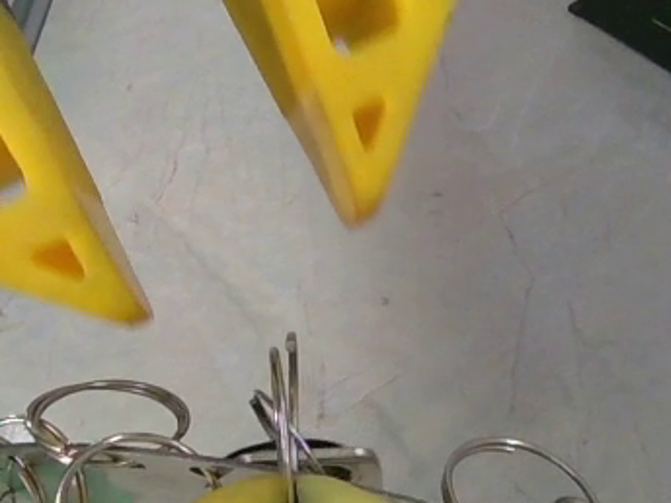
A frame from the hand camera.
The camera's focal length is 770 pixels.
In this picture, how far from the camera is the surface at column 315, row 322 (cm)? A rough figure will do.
about 30 centimetres
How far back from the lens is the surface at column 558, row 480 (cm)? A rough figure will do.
about 26 centimetres
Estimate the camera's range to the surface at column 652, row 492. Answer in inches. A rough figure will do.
about 10 inches
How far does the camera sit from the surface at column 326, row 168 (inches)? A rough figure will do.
about 4 inches
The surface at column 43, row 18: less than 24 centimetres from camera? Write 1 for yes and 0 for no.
0
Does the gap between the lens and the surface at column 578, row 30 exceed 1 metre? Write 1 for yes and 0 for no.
0
